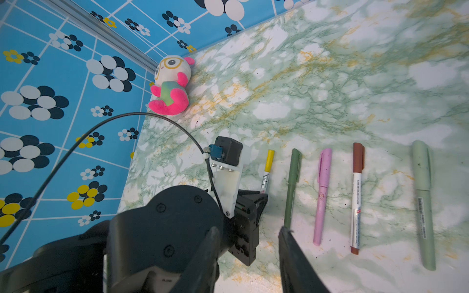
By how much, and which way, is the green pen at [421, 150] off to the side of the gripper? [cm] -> right by 21.7 cm
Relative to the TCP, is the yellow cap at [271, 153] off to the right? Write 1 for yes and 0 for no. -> 1
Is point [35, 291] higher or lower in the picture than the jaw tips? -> lower
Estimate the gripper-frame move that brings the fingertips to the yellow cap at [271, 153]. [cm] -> right by 4.8 cm, down by 7.1 cm and forward by 20.9 cm
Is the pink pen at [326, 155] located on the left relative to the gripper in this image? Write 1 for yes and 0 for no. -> 0
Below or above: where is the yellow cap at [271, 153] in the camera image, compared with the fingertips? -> above
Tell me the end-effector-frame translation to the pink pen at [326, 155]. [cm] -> right by 12.6 cm, down by 4.6 cm and forward by 15.9 cm
